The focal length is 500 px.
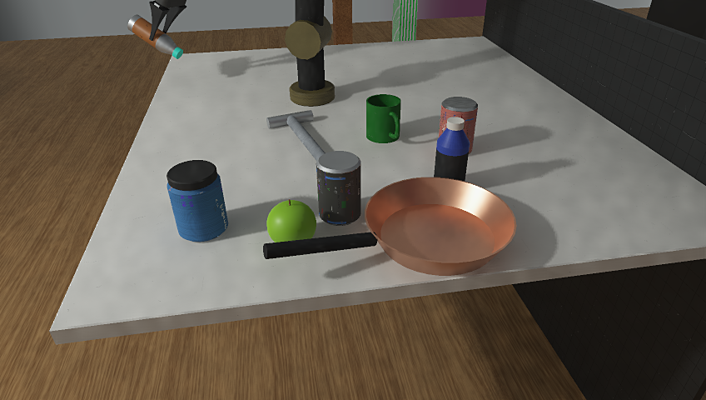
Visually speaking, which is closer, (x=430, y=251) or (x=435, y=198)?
(x=430, y=251)

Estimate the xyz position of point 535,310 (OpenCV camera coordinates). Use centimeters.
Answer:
(61.4, 37.1, 166.8)

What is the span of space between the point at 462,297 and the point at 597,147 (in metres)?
0.841

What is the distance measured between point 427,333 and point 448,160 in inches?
35.61

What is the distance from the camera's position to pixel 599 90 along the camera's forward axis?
123.0 centimetres

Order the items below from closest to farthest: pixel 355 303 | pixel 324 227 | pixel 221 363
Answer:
pixel 355 303 < pixel 324 227 < pixel 221 363

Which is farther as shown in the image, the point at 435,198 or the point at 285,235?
the point at 435,198

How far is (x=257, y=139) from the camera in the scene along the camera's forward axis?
3.730ft

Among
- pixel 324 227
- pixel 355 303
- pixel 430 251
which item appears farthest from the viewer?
pixel 324 227

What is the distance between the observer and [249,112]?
1272mm

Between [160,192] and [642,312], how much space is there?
109.9cm

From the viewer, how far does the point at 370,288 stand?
0.721 metres

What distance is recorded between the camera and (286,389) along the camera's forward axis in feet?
4.795

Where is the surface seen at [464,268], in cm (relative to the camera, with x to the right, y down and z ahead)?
(16.3, 10.0, 72.4)

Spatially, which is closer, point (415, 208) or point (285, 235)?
point (285, 235)

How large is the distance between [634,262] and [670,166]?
346mm

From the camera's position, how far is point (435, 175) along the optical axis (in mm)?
930

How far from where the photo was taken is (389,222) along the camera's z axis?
0.852 metres

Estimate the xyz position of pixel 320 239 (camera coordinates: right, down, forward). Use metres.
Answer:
(-0.048, 0.057, 0.720)

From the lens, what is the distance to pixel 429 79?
1.463m

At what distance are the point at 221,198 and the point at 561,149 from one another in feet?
2.397

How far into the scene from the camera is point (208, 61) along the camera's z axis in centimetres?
163.1

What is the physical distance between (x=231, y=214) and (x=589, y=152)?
76.2 cm
